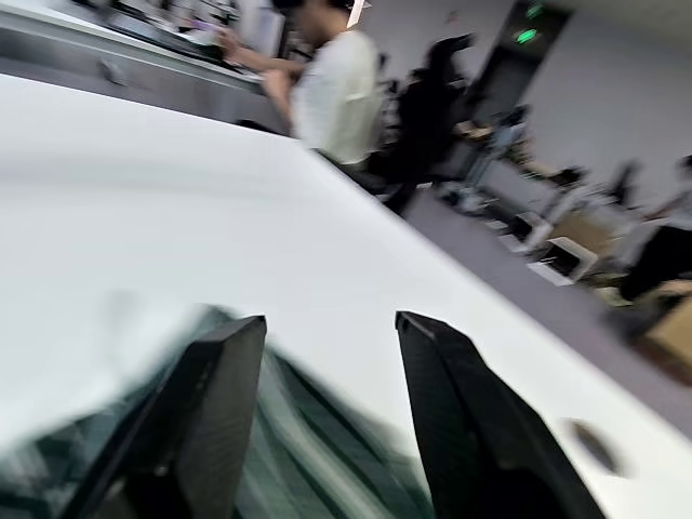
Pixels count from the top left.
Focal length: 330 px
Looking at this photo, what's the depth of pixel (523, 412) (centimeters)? around 6.2 centimeters
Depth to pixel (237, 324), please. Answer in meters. around 0.089 meters
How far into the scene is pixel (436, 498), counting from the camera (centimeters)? around 7.0 centimeters
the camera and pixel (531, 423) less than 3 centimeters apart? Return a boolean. false
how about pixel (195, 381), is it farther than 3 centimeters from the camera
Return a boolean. true
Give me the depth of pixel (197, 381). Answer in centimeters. around 6.4 centimeters
